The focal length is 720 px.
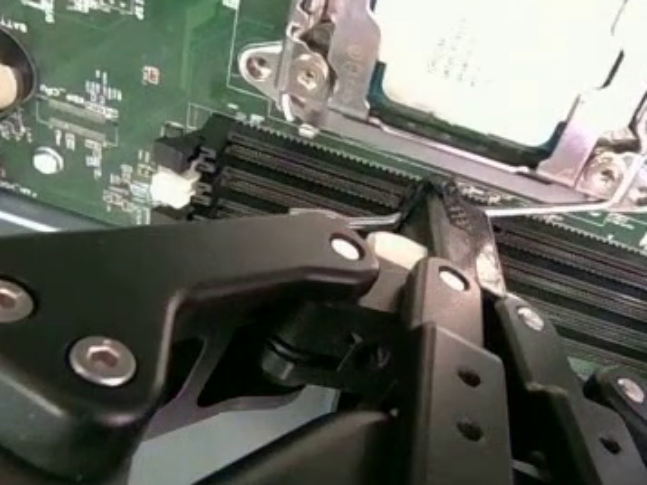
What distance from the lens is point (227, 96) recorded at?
17.7 centimetres

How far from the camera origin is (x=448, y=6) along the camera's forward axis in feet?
0.468

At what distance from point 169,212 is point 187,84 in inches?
1.24

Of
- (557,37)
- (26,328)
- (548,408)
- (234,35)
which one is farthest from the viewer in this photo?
(234,35)

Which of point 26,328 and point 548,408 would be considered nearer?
point 26,328

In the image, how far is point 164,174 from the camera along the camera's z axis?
6.88 inches

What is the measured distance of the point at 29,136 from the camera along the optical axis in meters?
0.199

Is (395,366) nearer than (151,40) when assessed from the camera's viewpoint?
Yes

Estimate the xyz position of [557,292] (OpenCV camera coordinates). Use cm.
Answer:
(6.2, 1.3, 18.7)

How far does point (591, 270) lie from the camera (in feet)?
0.591

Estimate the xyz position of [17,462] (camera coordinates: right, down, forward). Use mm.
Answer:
(-30, 21, 71)

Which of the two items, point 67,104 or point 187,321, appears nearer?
point 187,321

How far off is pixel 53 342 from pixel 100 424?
0.010m

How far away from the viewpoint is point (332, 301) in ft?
0.356

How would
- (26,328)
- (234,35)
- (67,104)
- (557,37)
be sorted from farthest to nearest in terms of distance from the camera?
(67,104) > (234,35) > (557,37) > (26,328)

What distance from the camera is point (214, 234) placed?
0.102 metres

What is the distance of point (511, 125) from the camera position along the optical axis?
15.4 cm

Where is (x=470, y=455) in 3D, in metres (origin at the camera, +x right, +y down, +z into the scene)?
(0.016, 0.023, 0.077)

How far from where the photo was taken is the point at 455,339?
0.323 ft

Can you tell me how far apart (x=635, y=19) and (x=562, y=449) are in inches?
3.52

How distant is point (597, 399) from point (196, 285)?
68mm
